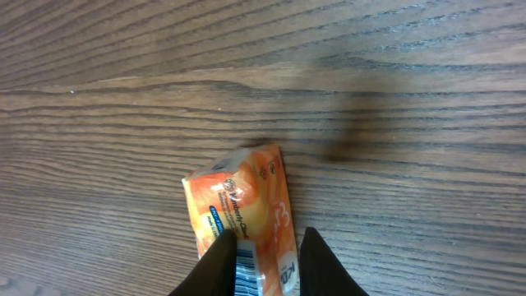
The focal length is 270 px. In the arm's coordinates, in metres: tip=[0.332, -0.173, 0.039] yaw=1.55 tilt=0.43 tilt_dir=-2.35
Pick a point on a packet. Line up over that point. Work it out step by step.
Packet: at (236, 191)
Spot straight below the gripper: (261, 243)
Error right in the image ~ -0.007 m
Error up in the image ~ 0.020 m
Image right, in the arm's axes = (cos(yaw), sin(yaw)) = (cos(1.55), sin(1.55)) = (0.021, 1.000)
Image up, in the arm's axes = (-sin(yaw), cos(yaw)) = (-1.000, 0.021)
Move = error right * image right + error up * image up = -0.007 * (0.021, 1.000) + 0.020 * (-1.000, 0.021) = (-0.020, -0.007) m
New position = tip + move = (0.332, -0.173) + (-0.020, -0.007) = (0.312, -0.180) m
Distance to move = sqrt((-0.020)**2 + (-0.007)**2) = 0.021 m
Lined up before the move (within 0.02 m)? 0.021 >= 0.02, so no
